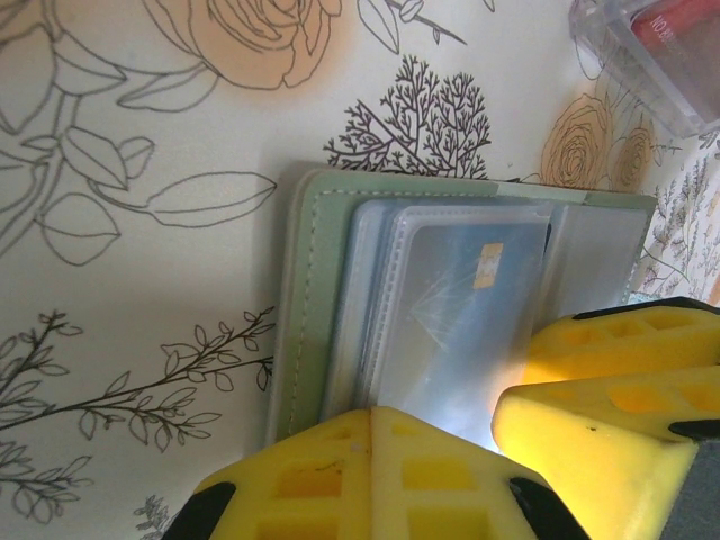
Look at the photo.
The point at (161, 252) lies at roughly 3 inches from the camera.
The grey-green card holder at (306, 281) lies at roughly 3 inches from the camera.
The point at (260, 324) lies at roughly 3 inches from the camera.
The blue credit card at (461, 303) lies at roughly 4 inches from the camera.
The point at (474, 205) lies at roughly 4 inches from the camera.
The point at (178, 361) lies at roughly 3 inches from the camera.
